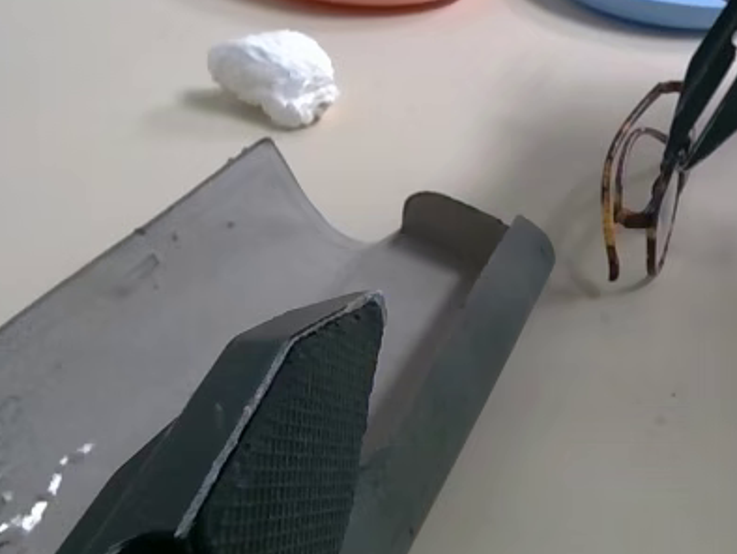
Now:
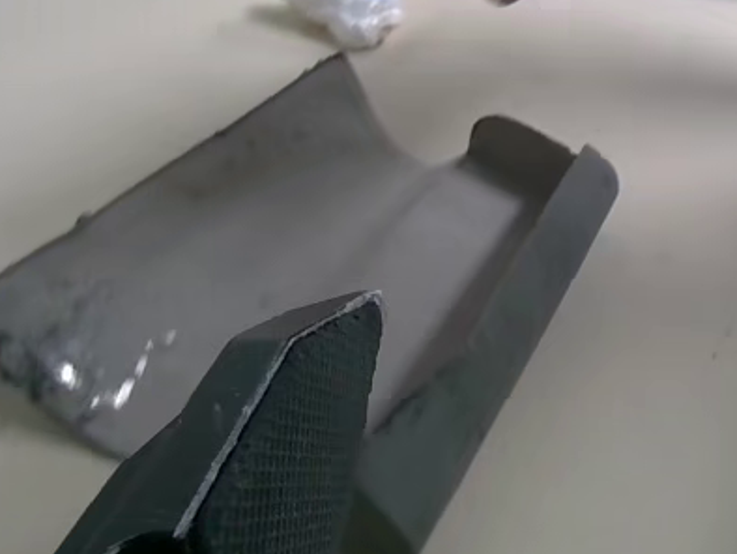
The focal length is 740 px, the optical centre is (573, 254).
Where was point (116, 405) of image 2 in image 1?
[27, 528]
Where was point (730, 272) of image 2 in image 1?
[673, 332]
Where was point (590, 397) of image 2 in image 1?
[531, 478]
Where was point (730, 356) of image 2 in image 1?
[675, 421]
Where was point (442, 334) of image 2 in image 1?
[377, 422]
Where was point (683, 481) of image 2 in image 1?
out of view
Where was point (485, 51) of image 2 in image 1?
[423, 121]
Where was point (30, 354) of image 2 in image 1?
out of view
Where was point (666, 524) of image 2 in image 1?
out of view
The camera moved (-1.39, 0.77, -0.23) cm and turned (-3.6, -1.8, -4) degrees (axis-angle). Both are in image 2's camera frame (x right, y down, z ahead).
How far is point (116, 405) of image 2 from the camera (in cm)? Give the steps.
In image 1: (27, 528)
Lens distortion: too large to triangulate
Estimated depth ≈ 18.0 cm
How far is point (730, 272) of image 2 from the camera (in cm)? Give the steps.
In image 1: (673, 332)
Lens distortion: small
Without the rotation = (673, 332) rotated by (3.6, 1.8, 4) degrees = (692, 293)
Disparity in x = 692 - 730 = -38 px
Pixels from centre = 692 - 573 = 119 px
Depth = (focal length * move right - pixels from centre * move ahead) / disparity = (740 * (-1.39) - 119 * (-0.23)) / (-38) = (-1028.6 - (-27.37)) / (-38) = -1001.23 / (-38) = 26.3 cm
